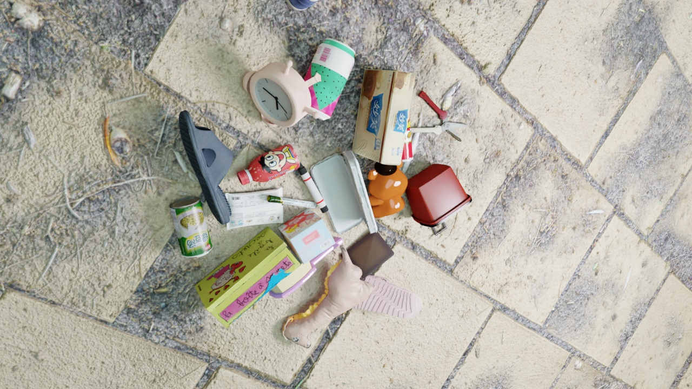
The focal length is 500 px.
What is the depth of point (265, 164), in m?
1.087
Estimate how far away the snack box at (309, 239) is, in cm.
118.5
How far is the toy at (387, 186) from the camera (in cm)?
125.2
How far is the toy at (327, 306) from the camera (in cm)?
126.2
